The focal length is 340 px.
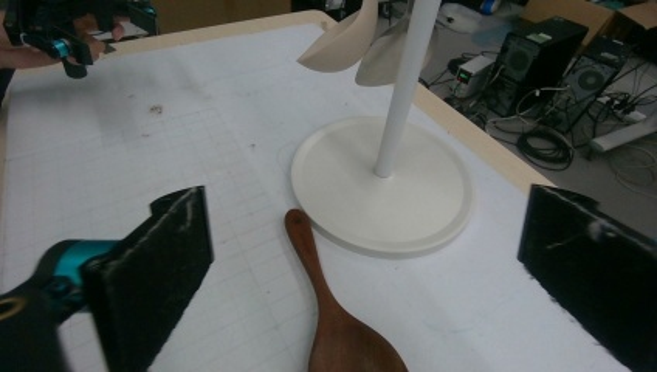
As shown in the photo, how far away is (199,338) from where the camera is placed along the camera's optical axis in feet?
0.866

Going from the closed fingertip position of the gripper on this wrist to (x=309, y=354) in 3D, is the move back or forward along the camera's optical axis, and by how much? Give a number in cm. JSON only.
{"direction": "forward", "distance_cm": 14.9}

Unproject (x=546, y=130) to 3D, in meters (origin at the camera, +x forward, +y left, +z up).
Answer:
(1.509, -0.978, 0.244)

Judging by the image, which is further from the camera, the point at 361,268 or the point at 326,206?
the point at 326,206

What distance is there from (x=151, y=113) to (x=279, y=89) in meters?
0.182

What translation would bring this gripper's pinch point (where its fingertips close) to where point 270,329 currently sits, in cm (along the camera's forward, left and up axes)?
(16.0, 5.6, -11.0)

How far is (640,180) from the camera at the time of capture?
53.39 inches

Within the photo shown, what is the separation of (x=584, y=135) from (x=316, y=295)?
1.760 meters

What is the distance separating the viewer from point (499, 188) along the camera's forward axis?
0.394 meters

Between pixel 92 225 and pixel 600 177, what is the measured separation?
1.689 m

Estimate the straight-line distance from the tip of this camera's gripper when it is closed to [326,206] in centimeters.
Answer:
23.4

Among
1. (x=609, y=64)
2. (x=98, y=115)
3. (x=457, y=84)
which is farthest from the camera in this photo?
(x=457, y=84)

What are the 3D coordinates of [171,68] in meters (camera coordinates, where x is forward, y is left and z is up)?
(0.530, 0.250, 0.184)

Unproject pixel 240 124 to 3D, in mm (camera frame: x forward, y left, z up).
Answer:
(447, 117, 80)

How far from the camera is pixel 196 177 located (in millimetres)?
379

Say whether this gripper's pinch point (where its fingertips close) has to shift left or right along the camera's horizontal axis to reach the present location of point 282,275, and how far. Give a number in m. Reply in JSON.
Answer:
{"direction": "left", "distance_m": 0.051}

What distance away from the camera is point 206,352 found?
0.258 m

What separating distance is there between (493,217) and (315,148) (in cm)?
21.4

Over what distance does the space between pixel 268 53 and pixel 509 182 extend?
16.90 inches

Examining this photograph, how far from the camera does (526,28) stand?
1.441m

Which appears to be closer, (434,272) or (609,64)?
(434,272)

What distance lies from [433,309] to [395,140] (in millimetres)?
162

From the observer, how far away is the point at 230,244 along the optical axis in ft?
1.059

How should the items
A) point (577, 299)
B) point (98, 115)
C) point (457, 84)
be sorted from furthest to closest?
point (457, 84) > point (98, 115) > point (577, 299)

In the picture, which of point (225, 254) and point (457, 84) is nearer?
point (225, 254)

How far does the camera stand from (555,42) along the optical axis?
4.507 feet

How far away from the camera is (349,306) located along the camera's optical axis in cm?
28.9
